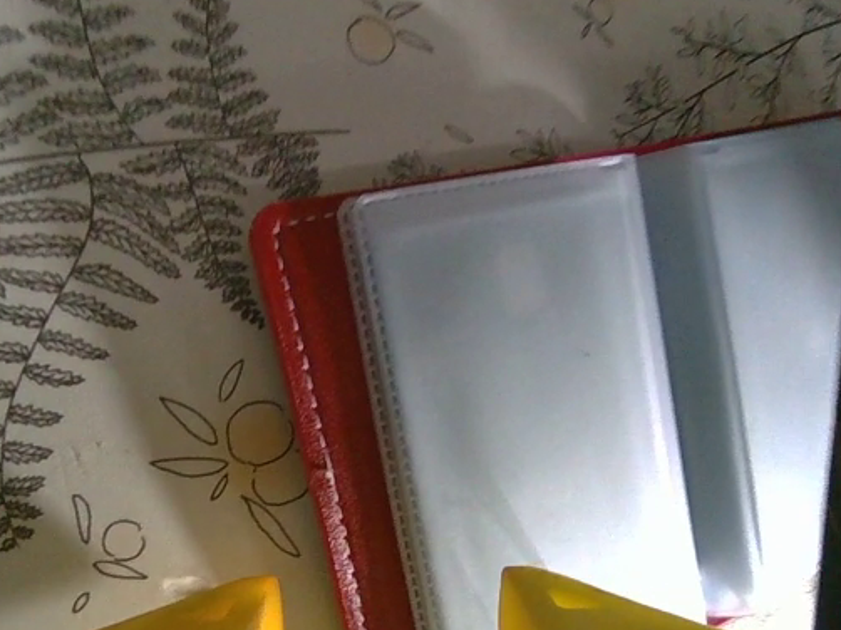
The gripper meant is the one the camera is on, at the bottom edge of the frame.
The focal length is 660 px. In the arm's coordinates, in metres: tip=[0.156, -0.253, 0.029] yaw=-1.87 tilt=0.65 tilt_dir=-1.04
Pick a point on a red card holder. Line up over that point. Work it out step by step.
Red card holder: pixel (297, 247)
Where the gripper would land: (368, 587)
Offset right in the picture ≈ -0.012 m
Offset up in the picture ≈ 0.051 m
Picture right, in the arm's axes = (cos(yaw), sin(yaw)) = (cos(-1.87), sin(-1.87)) = (-0.295, -0.956)
Picture up, in the arm's axes = (-sin(yaw), cos(yaw)) = (0.956, -0.295)
Move = offset right × picture right + offset up × picture up = -0.012 × (-0.295, -0.956) + 0.051 × (0.956, -0.295) = (0.052, -0.004) m
New position = tip + move = (0.156, -0.253) + (0.052, -0.004) = (0.208, -0.257) m
Distance to move = √(0.052² + (-0.004)²) = 0.052 m
Already lined up (within 0.02 m)? 0.052 ≥ 0.02, so no
